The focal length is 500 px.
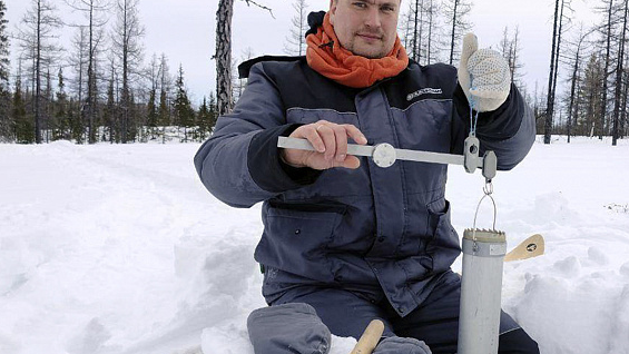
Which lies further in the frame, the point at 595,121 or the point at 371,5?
the point at 595,121

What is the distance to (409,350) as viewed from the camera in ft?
4.61

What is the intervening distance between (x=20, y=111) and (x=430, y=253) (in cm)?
4311

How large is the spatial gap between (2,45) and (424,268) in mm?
35372

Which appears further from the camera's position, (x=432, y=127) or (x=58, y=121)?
(x=58, y=121)

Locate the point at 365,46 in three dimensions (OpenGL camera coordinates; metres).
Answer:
(0.22, 0.56, -2.17)

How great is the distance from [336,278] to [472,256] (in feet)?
2.02

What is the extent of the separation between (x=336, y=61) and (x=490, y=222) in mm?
3096

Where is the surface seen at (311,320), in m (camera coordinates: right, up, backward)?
(-0.01, -0.47, -1.65)

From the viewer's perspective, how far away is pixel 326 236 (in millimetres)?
1988

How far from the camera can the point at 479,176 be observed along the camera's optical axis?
818 centimetres

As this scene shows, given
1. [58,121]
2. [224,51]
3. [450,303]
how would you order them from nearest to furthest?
[450,303] → [224,51] → [58,121]

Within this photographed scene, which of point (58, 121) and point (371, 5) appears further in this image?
point (58, 121)

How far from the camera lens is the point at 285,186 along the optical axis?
166 centimetres

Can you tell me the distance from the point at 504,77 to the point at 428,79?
682mm

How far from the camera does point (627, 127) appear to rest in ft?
123

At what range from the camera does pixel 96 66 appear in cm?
3427

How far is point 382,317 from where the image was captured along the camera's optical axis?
1984mm

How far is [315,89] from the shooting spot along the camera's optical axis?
7.20 feet

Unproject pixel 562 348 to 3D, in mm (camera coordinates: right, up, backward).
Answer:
(1119, -776, -2115)

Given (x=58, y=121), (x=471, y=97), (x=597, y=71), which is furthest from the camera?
(x=58, y=121)

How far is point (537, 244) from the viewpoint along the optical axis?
7.64 ft

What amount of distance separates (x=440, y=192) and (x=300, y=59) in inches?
35.0
